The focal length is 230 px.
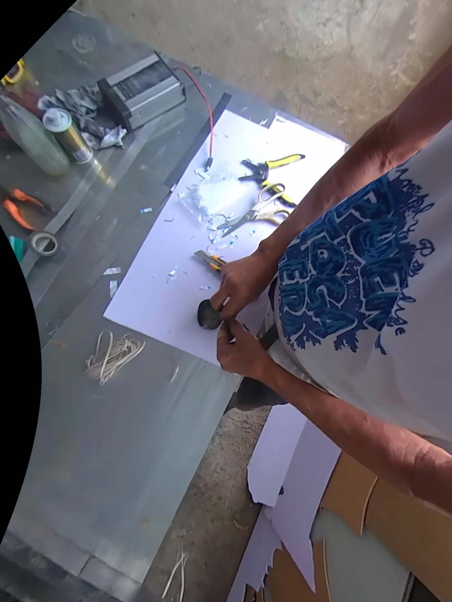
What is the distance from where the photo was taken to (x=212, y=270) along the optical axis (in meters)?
0.534

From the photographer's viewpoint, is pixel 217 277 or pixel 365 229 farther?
pixel 217 277

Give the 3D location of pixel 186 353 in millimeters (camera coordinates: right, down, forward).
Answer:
(-86, 118, 501)

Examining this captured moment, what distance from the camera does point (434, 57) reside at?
1.616 meters

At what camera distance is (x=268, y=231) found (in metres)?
0.566

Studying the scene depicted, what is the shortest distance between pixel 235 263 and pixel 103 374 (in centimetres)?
35.0

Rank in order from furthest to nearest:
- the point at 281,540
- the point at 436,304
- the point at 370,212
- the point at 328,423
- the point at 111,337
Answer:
1. the point at 281,540
2. the point at 111,337
3. the point at 328,423
4. the point at 370,212
5. the point at 436,304

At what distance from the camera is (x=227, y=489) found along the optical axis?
3.599 ft

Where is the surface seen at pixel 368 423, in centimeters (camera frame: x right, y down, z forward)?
(19.6, 16.9, 30.1)

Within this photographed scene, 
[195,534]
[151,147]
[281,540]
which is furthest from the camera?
[195,534]

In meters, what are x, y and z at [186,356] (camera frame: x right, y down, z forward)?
(-0.086, 0.125, 0.501)

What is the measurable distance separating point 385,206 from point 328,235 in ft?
0.234

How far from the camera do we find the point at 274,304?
0.389 m

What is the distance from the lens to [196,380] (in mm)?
493

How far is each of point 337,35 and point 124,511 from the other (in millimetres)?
2604

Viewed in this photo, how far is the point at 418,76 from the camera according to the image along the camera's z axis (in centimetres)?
157.6

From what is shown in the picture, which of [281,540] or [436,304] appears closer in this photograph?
[436,304]

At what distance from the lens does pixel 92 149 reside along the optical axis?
634 mm

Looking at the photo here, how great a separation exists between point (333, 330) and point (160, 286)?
0.379m

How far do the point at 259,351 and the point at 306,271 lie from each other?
0.476ft

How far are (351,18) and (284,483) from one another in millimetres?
2829

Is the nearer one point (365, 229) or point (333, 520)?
point (365, 229)

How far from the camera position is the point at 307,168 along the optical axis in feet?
2.060
